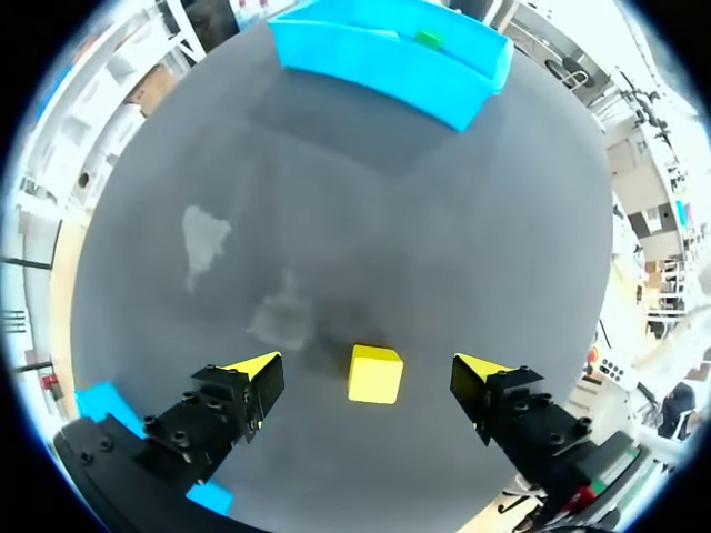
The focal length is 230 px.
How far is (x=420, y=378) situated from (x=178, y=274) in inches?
8.73

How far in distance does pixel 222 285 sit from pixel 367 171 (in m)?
0.147

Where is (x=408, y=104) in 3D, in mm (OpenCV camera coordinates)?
(41, -164, 185)

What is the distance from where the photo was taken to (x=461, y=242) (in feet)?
0.577

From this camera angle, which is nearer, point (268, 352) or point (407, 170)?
point (268, 352)

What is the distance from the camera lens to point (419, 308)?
16.9cm

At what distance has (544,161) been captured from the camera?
194mm

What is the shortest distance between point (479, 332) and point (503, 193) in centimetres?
12.9

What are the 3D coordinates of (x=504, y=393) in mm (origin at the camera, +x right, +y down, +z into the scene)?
(51, 45, 67)

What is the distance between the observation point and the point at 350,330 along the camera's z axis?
0.164 meters

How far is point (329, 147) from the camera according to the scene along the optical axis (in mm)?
176

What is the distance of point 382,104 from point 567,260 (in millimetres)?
251

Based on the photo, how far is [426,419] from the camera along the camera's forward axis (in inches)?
6.38

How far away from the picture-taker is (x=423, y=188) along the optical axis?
0.178m

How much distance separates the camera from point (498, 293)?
0.574 feet

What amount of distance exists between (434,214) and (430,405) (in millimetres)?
155

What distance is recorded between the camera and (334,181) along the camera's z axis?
0.568 feet

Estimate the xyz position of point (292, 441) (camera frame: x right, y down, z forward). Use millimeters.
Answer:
(-62, 144, 152)

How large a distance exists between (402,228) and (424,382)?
0.398ft
